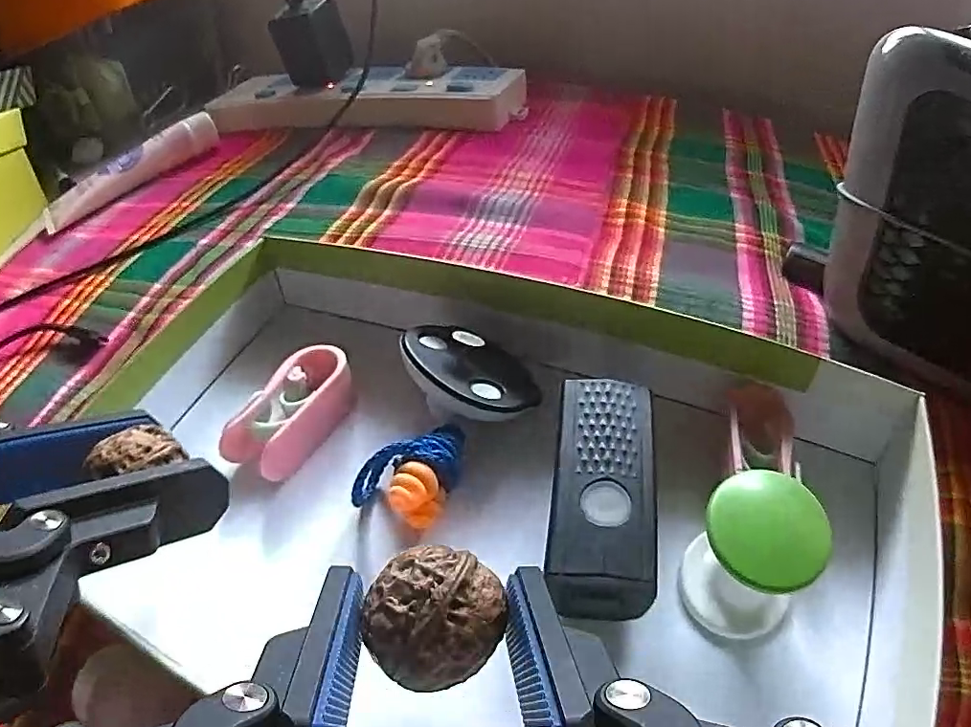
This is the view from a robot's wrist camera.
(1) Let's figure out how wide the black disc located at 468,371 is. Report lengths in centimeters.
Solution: 4.0 cm
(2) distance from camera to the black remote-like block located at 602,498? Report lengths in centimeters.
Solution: 13.9 cm
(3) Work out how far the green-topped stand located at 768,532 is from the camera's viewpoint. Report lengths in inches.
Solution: 4.6 in
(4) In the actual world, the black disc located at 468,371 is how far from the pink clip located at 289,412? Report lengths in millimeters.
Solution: 58 mm
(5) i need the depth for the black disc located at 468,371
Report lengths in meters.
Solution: 0.174 m
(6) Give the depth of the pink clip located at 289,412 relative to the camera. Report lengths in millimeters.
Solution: 183 mm
